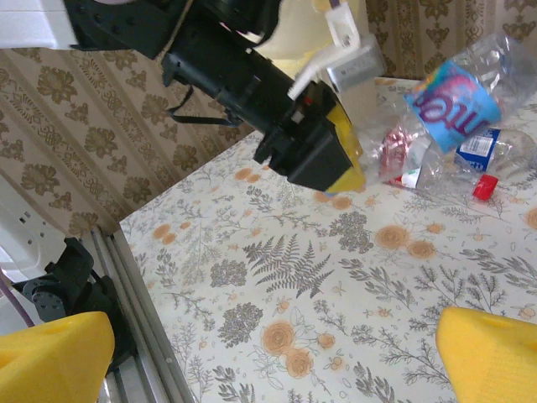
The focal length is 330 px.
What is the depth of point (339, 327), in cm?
36.4
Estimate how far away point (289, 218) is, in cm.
53.4
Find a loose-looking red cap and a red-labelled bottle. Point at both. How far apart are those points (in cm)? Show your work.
Loose-looking red cap: pixel (485, 186), depth ≈ 40.2 cm
Red-labelled bottle: pixel (401, 159), depth ≈ 46.2 cm
Gap across the image ≈ 9.1 cm
Depth gap = 46.2 - 40.2 = 6.0 cm
Straight-line distance = √(gap across the image² + depth gap²) = √(9.1² + 6.0²) = 10.9 cm
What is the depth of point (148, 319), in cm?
48.3
